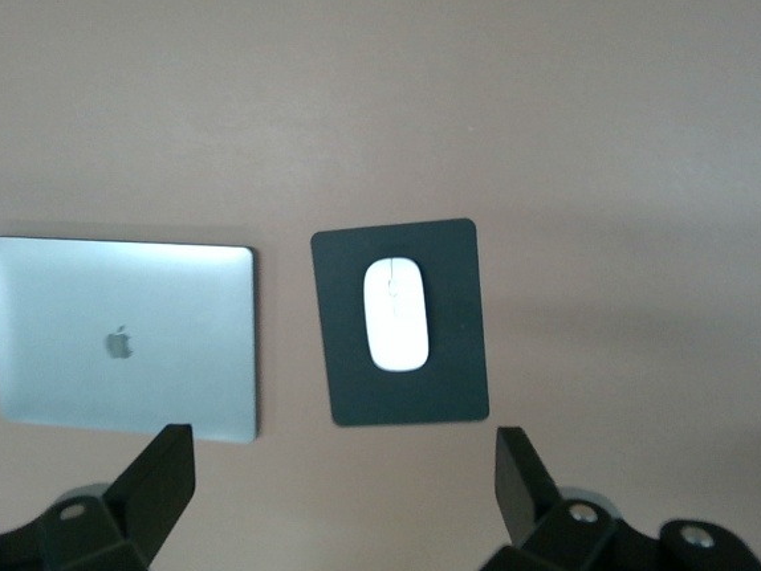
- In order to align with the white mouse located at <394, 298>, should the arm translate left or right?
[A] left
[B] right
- B
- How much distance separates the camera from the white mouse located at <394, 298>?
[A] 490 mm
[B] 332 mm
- A
